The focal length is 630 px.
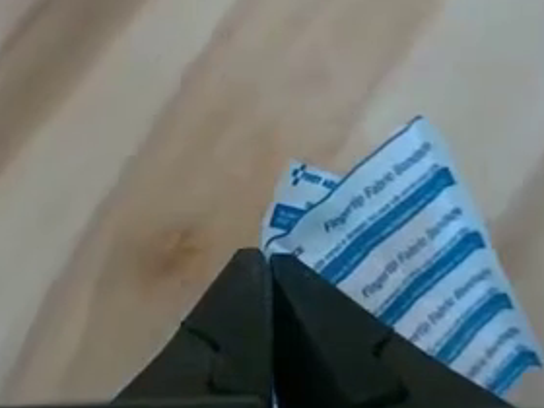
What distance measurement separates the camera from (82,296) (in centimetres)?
16.5

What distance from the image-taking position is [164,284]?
166 mm

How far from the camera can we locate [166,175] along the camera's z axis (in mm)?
163

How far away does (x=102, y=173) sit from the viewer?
0.162 m

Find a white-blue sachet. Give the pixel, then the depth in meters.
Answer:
[416,271], 0.166 meters

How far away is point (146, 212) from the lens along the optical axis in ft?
0.538

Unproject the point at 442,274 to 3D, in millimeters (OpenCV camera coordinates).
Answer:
(43, 18, 168)

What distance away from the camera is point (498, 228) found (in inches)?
6.75

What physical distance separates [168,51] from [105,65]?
17mm

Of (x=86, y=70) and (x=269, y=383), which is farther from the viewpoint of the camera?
(x=86, y=70)

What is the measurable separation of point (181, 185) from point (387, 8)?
70mm

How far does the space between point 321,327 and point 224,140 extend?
0.093m

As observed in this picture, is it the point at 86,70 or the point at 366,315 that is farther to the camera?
the point at 86,70

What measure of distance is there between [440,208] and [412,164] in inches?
0.53

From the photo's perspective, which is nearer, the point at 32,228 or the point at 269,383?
the point at 269,383

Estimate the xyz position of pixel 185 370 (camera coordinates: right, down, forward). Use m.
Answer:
(-0.009, 0.017, 0.066)

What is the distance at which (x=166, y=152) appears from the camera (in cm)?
16.3

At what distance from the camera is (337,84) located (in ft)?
0.539
